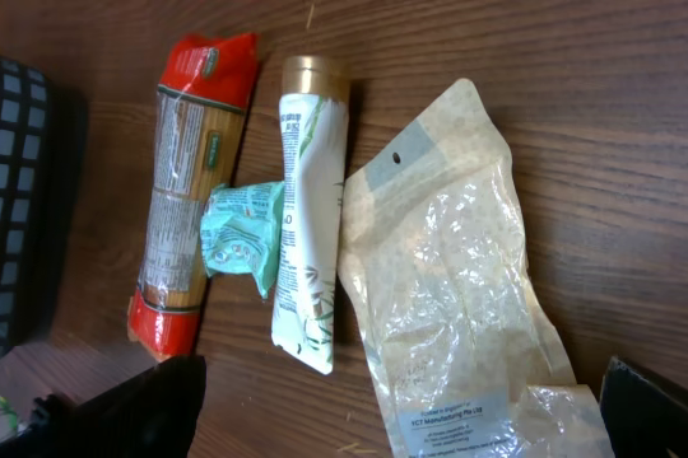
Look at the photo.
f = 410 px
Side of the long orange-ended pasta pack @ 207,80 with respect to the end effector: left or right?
left

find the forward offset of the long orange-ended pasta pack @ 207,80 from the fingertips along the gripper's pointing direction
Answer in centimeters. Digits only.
27.9

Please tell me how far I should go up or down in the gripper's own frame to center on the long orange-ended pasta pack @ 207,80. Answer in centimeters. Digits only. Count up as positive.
4.1

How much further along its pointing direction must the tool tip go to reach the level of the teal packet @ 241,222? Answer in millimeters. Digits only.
219

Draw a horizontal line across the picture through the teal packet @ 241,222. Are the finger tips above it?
no

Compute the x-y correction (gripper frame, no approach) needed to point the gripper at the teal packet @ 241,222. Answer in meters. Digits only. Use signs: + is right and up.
(-0.124, -0.058)

